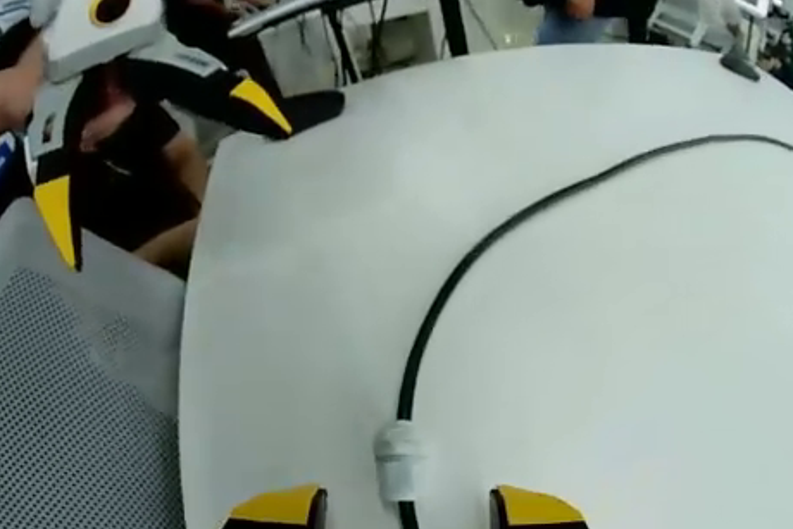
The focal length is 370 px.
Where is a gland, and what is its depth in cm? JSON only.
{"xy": [395, 464], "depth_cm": 14.3}
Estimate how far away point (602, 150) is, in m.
0.24
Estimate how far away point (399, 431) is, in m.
0.15
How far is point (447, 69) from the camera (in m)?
0.39
